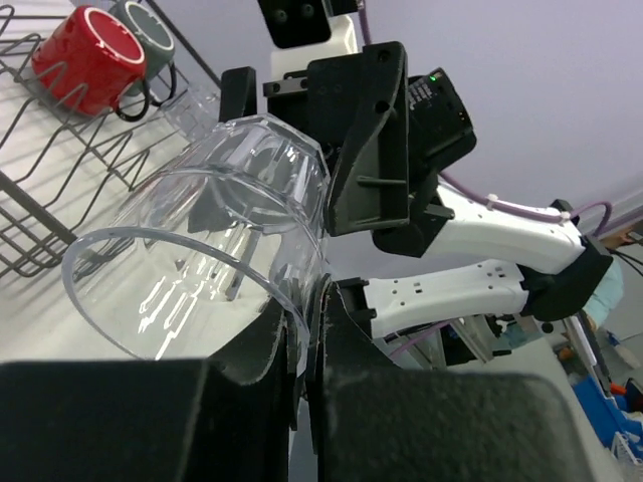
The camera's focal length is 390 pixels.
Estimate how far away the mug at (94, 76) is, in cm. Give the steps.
True span ≈ 11.3 cm
Edges: (66, 106), (134, 37)
Span in the image = √((134 − 66)² + (106 − 37)²) = 97 px
Depth = focal length × true span / span in the image = 390 × 11.3 / 97 = 45.4 cm
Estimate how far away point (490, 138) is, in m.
0.683
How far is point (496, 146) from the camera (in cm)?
68.9
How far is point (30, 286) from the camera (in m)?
0.335
